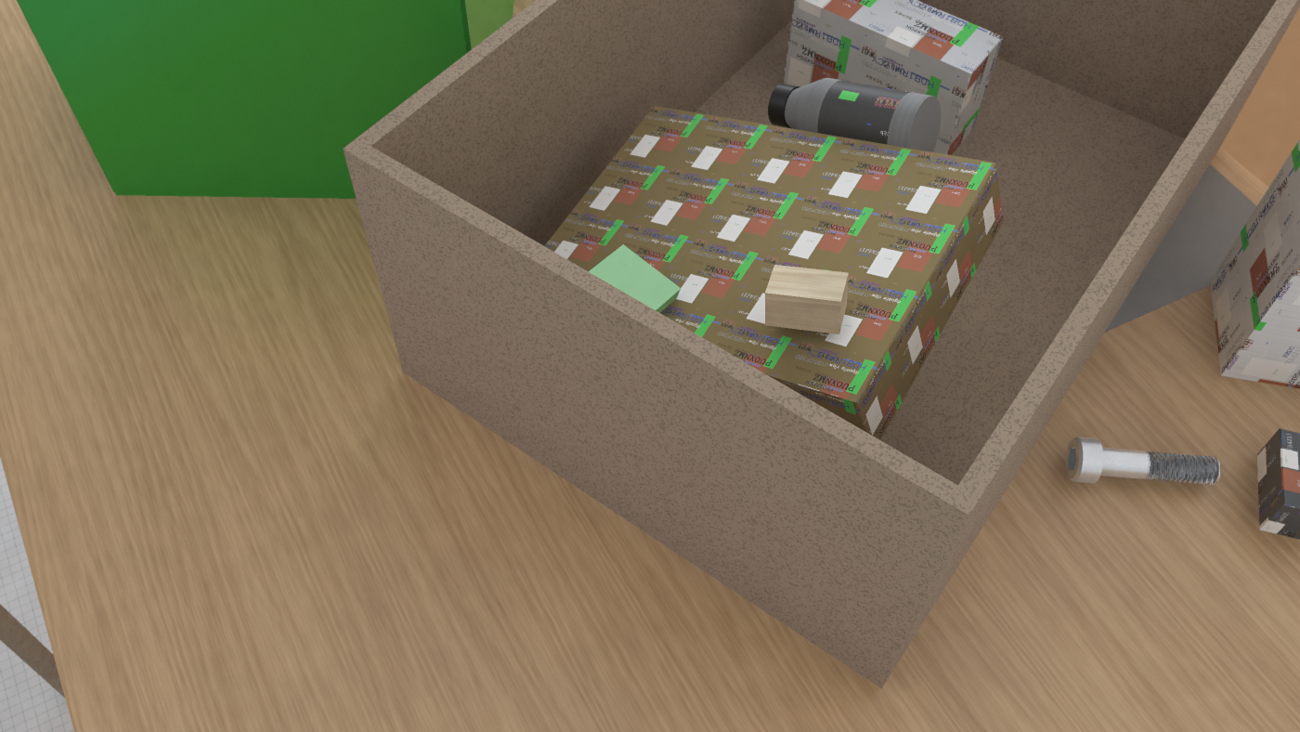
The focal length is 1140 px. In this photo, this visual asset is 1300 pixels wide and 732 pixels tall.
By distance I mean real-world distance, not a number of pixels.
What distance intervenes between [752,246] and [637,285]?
8.2 cm

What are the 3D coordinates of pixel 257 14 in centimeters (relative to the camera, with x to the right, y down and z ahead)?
(-27.2, -24.4, 79.2)

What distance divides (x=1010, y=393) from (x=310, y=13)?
1.854 ft

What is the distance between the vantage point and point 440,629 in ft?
2.36

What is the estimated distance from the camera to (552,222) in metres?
0.89

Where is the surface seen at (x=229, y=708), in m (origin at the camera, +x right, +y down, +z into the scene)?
(-0.253, 0.206, 0.686)

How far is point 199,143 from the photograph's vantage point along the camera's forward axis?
2.916 feet

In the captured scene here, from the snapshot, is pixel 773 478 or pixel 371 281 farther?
pixel 371 281

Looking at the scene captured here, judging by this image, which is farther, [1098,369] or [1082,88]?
[1082,88]

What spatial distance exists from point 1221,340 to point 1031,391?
14.90 inches

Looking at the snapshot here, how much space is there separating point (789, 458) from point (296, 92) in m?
0.49

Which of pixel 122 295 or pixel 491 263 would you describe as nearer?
pixel 491 263

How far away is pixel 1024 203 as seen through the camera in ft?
3.10

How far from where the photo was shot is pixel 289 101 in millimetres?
855

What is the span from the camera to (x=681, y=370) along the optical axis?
59.3 cm

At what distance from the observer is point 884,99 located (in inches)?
29.82

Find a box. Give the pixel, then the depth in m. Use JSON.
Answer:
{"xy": [896, 55], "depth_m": 0.922}

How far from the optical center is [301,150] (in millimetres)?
894
